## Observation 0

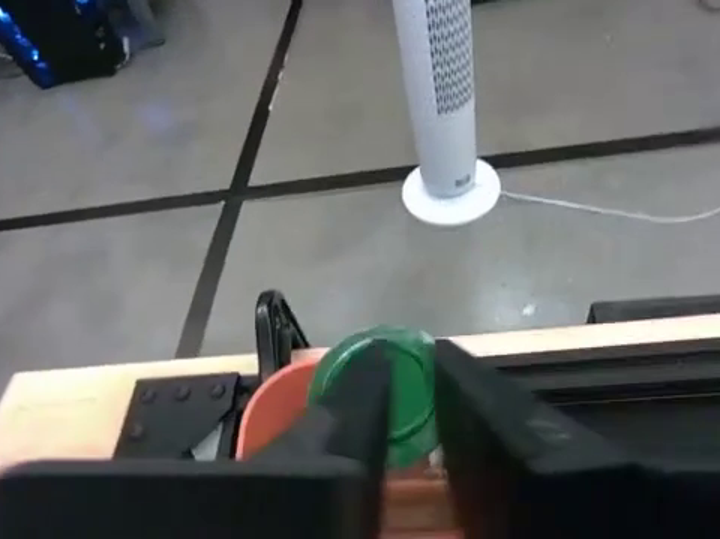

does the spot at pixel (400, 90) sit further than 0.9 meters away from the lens Yep
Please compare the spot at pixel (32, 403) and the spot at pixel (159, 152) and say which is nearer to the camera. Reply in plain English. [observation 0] Going with the spot at pixel (32, 403).
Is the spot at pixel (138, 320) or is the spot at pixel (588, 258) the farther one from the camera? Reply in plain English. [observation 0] My answer is the spot at pixel (138, 320).
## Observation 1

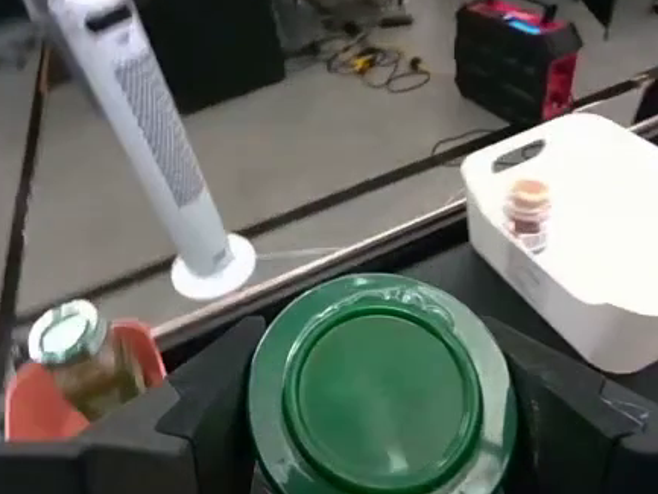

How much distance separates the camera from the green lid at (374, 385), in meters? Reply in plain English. About 0.08 meters from the camera.
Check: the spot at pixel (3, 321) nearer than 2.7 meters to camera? Yep
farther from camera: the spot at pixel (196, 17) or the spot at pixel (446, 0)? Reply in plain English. That's the spot at pixel (446, 0).
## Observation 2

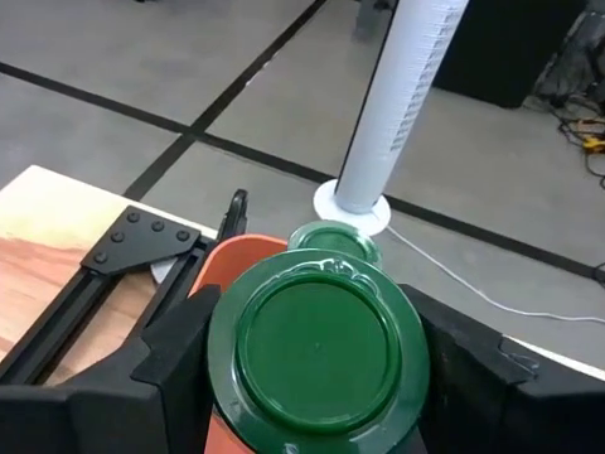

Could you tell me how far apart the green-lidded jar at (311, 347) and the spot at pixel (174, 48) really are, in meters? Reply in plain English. Just about 2.47 meters.
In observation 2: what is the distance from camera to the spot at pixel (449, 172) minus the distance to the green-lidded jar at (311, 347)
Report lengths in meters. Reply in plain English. 1.80 meters behind.
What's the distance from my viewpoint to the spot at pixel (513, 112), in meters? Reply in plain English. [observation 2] 2.33 meters.
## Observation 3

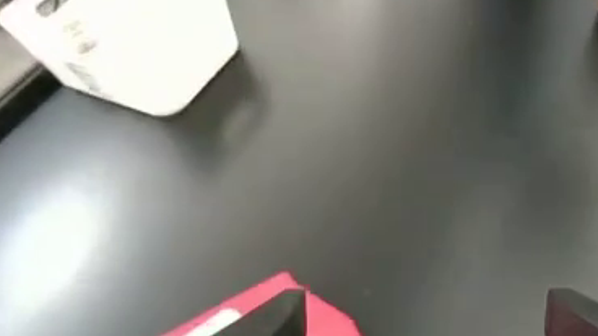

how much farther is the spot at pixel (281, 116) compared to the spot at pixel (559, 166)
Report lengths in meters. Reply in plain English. Roughly 0.12 meters farther from the camera.
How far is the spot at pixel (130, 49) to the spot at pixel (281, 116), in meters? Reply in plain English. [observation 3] Just about 0.14 meters.
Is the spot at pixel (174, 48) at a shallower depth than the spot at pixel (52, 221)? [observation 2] Nope
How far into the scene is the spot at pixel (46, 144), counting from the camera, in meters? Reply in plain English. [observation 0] 2.28 meters, roughly.
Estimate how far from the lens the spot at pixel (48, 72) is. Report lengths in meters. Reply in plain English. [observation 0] It's roughly 2.60 meters from the lens.
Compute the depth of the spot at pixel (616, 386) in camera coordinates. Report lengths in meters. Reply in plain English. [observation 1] 0.07 meters.
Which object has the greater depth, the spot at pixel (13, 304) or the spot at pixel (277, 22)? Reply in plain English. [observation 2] That's the spot at pixel (277, 22).
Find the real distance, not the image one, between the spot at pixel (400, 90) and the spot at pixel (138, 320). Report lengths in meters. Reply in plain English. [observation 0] 1.26 meters or so.
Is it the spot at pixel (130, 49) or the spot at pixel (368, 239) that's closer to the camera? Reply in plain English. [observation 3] Going with the spot at pixel (368, 239).
